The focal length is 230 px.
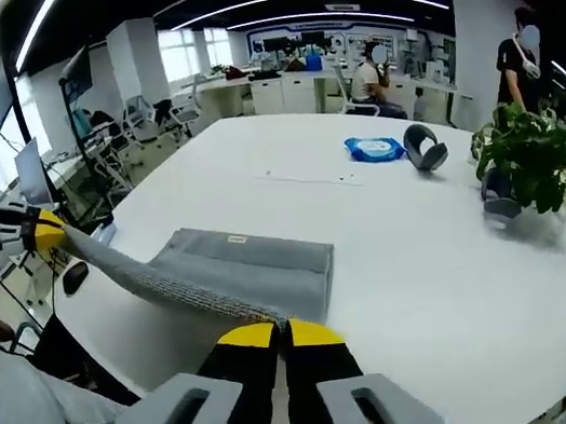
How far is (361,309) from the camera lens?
12.05 inches

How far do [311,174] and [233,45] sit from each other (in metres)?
6.968

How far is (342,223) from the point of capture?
1.475 ft

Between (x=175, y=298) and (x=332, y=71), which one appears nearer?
(x=175, y=298)

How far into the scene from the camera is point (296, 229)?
17.85 inches

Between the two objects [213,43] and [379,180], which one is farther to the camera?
[213,43]

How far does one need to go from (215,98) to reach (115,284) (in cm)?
347.0

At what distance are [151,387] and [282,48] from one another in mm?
6308

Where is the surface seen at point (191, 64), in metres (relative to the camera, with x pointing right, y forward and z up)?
(-2.188, 4.428, 3.667)

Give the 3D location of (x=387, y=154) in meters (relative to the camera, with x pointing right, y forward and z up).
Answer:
(0.311, 0.619, 0.172)

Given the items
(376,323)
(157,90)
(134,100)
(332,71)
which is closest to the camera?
(376,323)

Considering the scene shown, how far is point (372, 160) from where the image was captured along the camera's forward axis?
0.624 meters

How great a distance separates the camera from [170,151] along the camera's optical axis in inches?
115.31

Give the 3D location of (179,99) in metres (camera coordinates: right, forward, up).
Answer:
(-1.511, 2.858, 1.690)

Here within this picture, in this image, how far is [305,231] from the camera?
1.459ft

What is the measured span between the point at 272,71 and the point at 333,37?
361.2cm

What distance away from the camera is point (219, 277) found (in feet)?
1.234

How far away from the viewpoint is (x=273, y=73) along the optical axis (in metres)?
2.547

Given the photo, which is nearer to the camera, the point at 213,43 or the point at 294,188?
the point at 294,188

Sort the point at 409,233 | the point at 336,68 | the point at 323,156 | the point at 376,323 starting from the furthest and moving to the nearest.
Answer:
1. the point at 336,68
2. the point at 323,156
3. the point at 409,233
4. the point at 376,323

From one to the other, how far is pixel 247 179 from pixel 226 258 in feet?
0.900

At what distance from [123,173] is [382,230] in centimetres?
244.0

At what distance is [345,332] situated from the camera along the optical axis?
0.281 meters
